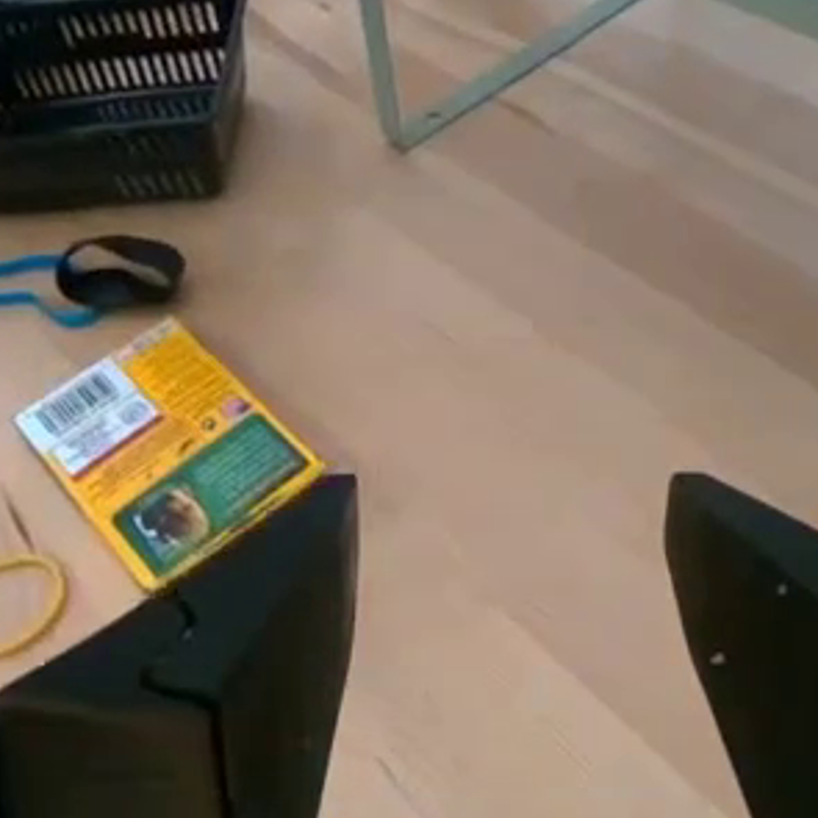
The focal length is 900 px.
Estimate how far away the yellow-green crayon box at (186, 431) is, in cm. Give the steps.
Actual size ≈ 6.9 cm
Endpoints: (83, 509), (242, 389)
Size in pixels = √((242 - 83)² + (509 - 389)²) = 199 px
Depth = focal length × actual size / size in pixels = 900 × 6.9 / 199 = 31.2 cm
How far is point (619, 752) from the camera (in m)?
0.254
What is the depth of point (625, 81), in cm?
44.7
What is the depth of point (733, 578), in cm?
8.8
